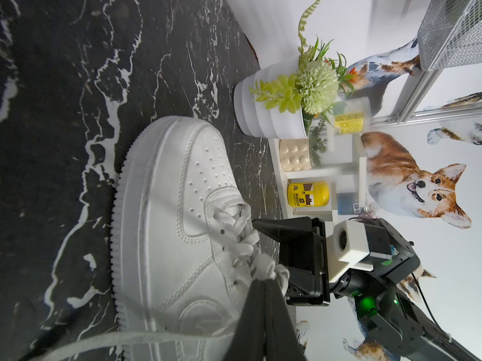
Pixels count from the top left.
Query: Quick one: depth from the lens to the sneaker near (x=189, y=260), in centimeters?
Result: 13.9 centimeters
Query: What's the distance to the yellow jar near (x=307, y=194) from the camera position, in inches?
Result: 23.8 inches
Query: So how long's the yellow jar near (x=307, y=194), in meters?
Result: 0.125 meters
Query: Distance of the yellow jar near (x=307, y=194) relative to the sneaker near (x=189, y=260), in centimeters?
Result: 49.9 centimeters
